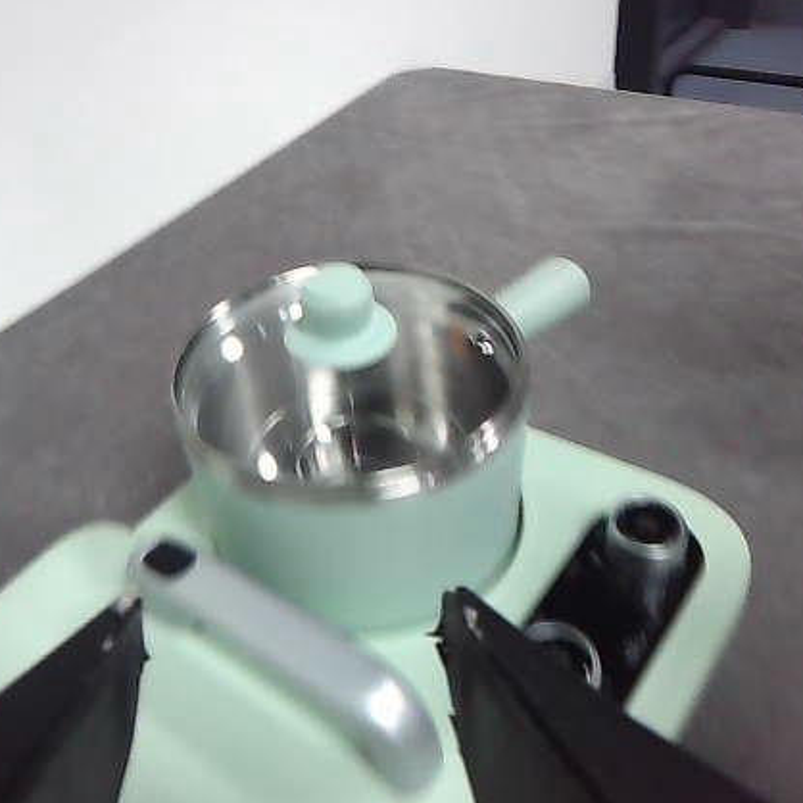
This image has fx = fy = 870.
In the image, the sideways direction toward the mint-green knob for the gripper is right.
From the lid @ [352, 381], the jaws are off to the left as seen in the photo.
